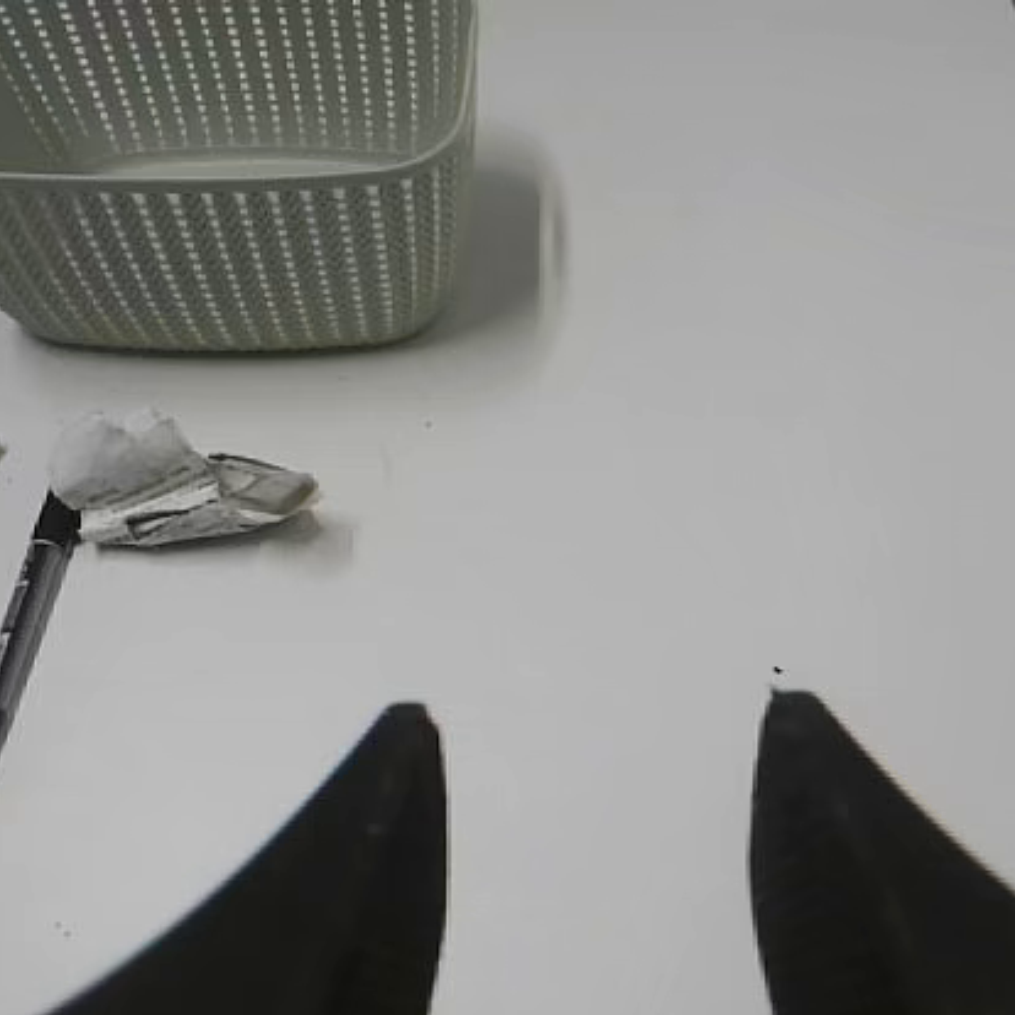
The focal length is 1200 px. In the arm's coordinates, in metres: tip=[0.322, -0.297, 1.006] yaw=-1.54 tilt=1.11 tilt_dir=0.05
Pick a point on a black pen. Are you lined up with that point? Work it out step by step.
Black pen: pixel (55, 538)
Where the gripper would land if lowered straight down: below the image
Gap right in the image ≈ -0.186 m
Gap up in the image ≈ 0.204 m
Image right, in the arm's axes = (cos(yaw), sin(yaw)) = (cos(-1.54), sin(-1.54)) = (0.031, -1.000)
Image up, in the arm's axes = (-sin(yaw), cos(yaw)) = (1.000, 0.031)
Move = gap right · image right + gap up · image up = -0.186 · (0.031, -1.000) + 0.204 · (1.000, 0.031) = (0.198, 0.192) m
Target = tip + move = (0.322, -0.297) + (0.198, 0.192) = (0.520, -0.105) m
Distance to move = √(0.198² + 0.192²) = 0.276 m
Lined up (within 0.02 m)? 0.276 ≥ 0.02, so no
